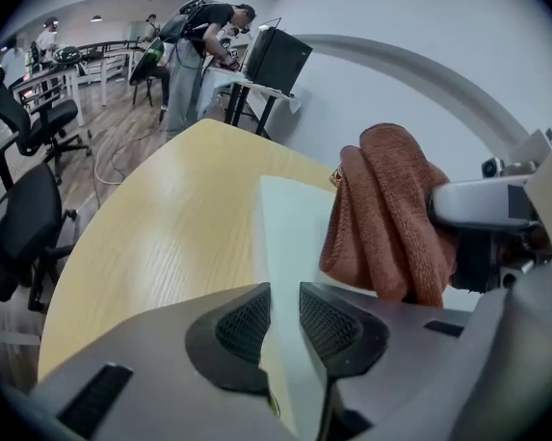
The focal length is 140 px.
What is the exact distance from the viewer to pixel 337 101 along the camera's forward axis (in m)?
0.958

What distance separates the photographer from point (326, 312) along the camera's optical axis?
82 millimetres

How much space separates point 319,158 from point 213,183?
3.964 ft

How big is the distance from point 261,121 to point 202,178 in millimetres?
1685

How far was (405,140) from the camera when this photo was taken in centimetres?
6.7

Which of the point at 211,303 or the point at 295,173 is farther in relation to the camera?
the point at 295,173

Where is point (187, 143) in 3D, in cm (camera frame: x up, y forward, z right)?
(15.5, 25.4, -18.5)

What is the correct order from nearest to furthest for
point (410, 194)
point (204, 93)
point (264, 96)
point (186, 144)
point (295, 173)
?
point (410, 194)
point (186, 144)
point (295, 173)
point (204, 93)
point (264, 96)

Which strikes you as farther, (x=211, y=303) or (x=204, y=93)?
(x=204, y=93)

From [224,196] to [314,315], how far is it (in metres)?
0.193

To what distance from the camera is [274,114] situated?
5.871ft

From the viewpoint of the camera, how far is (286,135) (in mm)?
1593

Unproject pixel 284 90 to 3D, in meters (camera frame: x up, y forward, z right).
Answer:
(1.158, 1.015, 0.062)

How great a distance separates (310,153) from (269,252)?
1.384m

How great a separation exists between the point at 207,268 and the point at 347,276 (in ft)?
0.453

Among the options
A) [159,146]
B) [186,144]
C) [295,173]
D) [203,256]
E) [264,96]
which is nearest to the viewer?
[203,256]

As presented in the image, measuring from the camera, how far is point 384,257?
0.221 ft

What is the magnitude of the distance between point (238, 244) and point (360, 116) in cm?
121.6

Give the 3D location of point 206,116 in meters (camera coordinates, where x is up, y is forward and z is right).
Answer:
(1.528, 1.779, -1.059)

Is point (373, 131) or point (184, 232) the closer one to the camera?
point (373, 131)

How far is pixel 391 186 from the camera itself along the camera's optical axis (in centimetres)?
6.7

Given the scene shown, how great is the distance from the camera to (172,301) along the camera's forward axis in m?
0.117

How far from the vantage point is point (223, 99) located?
242.4cm
